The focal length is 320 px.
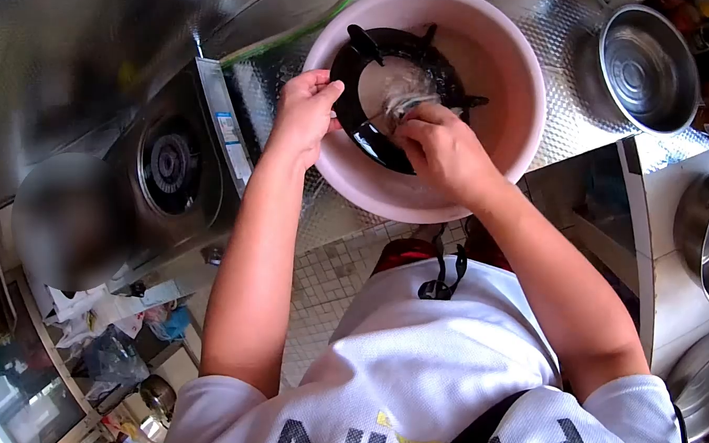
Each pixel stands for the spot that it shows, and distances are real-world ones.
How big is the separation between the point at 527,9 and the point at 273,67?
0.473 m

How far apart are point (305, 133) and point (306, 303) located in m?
1.372

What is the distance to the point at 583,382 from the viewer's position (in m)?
0.231

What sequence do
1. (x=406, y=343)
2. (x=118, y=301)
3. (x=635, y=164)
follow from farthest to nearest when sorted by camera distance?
(x=118, y=301) → (x=635, y=164) → (x=406, y=343)

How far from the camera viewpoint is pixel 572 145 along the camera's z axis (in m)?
0.433

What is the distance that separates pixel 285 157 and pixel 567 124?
1.440 feet

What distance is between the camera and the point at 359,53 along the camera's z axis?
387mm

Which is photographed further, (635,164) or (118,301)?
(118,301)

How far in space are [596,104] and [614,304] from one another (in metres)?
0.366

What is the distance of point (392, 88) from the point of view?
45.1 cm

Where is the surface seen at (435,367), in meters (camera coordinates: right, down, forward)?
(0.065, 0.121, 0.242)

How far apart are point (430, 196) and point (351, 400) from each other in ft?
1.006

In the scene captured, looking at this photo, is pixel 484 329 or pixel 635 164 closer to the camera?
pixel 484 329

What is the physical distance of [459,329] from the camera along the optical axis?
0.892ft

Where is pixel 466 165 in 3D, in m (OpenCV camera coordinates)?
(0.112, -0.057, 0.310)

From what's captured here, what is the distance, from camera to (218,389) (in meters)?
0.258

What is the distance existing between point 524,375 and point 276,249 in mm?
273

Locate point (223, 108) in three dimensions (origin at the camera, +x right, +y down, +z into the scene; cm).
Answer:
(-24.9, -20.9, 54.3)

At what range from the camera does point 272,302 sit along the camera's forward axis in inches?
12.81

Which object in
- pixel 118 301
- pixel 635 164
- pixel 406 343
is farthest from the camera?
pixel 118 301

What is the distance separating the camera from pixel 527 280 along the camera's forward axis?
299mm

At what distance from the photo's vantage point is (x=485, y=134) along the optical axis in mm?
474
